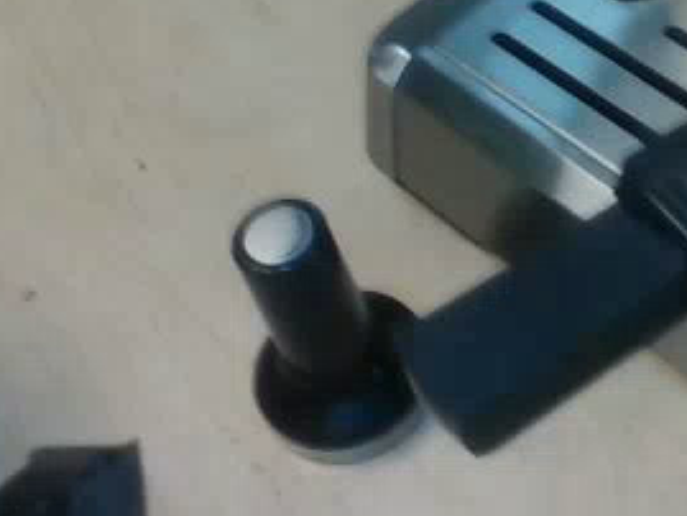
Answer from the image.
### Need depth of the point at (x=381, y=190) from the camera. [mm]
About 479 millimeters

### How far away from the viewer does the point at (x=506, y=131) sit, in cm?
About 40.8 centimeters

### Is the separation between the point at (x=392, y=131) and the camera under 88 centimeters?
Yes

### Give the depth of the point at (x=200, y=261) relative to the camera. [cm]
About 48.0 centimeters

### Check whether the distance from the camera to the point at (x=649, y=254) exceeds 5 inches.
Yes

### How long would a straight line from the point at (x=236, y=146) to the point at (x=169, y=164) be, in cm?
About 2.2 centimeters

